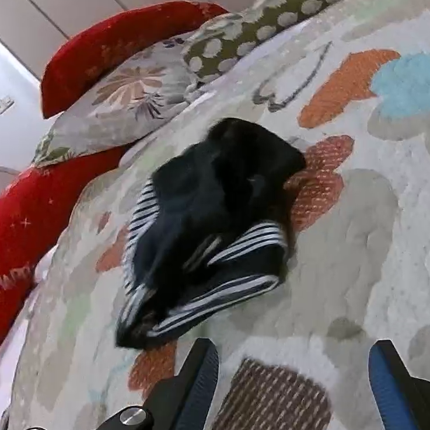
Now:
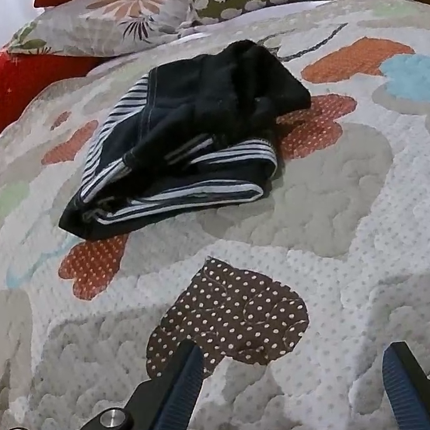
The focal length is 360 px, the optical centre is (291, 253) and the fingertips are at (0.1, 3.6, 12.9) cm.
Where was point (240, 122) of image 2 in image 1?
[237, 216]
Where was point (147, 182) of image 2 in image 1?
[177, 291]
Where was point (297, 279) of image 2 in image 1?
[319, 368]
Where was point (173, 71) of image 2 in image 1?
[171, 169]
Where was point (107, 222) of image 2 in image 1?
[156, 334]
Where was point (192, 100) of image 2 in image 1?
[191, 202]
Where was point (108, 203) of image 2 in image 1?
[152, 317]
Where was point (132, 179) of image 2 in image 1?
[162, 294]
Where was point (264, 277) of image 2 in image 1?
[290, 371]
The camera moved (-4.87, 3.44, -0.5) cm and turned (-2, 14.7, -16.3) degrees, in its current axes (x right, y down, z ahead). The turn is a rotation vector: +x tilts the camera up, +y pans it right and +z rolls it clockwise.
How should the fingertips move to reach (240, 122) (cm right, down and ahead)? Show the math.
In image 1: (237, 216)
Lens distortion: small
Without the rotation = (237, 216) rotated by (2, -14.7, 16.3) degrees = (153, 172)
Parallax in x = 153 − 240 = -87 px
Pixels from centre = 153 − 291 = -138 px
Depth = (focal length × move right − pixels from centre × move ahead) ÷ parallax = (360 × (-4.87) − (-138) × (-0.5)) ÷ (-87) = (-1753.2 − 69) ÷ (-87) = -1822.2 ÷ (-87) = 20.9 cm
Right of the camera ≈ -3.1 cm
Down from the camera ≈ -8.0 cm
Offset = (right, down, depth) − fingertips = (-3.1, -8.0, 20.9) − (0.1, 3.6, 12.9) = (-3.2, -11.6, 8.0) cm
Would the fingertips close on that exact spot? no
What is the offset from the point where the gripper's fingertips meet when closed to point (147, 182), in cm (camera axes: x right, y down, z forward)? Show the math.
In image 1: (177, 291)
Lens distortion: noticeable, but triangulation still works here
Without the rotation = (177, 291) rotated by (2, -14.7, 16.3) degrees = (60, 231)
Parallax in x = 60 − 147 = -87 px
Pixels from centre = 60 − 291 = -231 px
Depth = (focal length × move right − pixels from centre × move ahead) ÷ parallax = (360 × (-4.87) − (-231) × (-0.5)) ÷ (-87) = (-1753.2 − 115.5) ÷ (-87) = -1868.7 ÷ (-87) = 21.5 cm
Right of the camera ≈ -9.3 cm
Down from the camera ≈ -4.5 cm
Offset = (right, down, depth) − fingertips = (-9.3, -4.5, 21.5) − (0.1, 3.6, 12.9) = (-9.4, -8.1, 8.6) cm
Would the fingertips close on that exact spot? no
